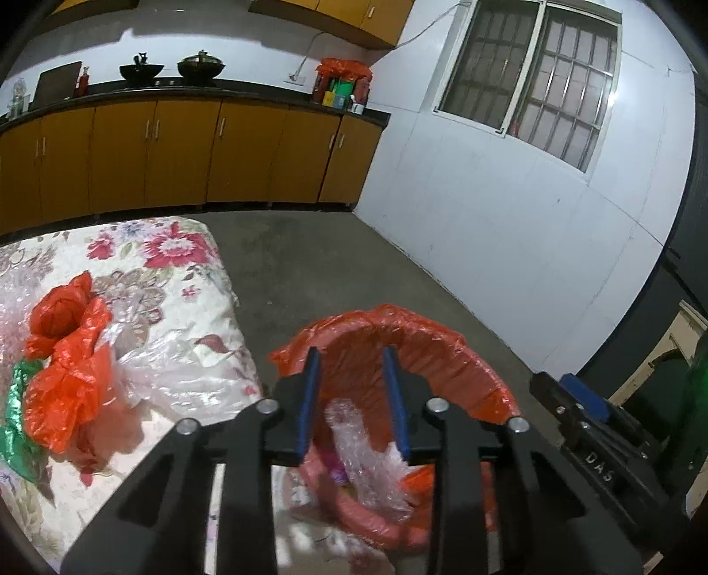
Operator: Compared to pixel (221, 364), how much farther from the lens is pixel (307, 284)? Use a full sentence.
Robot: Along the optical axis, pixel (307, 284) lies beyond pixel (221, 364) by 1.01 m.
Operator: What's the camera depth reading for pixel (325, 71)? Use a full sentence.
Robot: Relative to the camera, pixel (325, 71) sits at a depth of 1.60 m.
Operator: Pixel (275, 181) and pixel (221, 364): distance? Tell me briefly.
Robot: The straight-line distance between pixel (275, 181) and pixel (221, 364) is 1.64 m.
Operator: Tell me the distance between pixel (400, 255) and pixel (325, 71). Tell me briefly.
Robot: Pixel (400, 255) and pixel (325, 71) sit about 1.56 m from each other.
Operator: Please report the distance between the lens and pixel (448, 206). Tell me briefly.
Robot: The distance between the lens and pixel (448, 206) is 1.49 m.
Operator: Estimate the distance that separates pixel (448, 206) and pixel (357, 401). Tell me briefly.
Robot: Between pixel (448, 206) and pixel (357, 401), the distance is 1.39 m.
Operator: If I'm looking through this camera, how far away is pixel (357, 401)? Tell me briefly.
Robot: The camera sees pixel (357, 401) at a depth of 0.40 m.
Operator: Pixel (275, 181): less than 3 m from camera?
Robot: yes
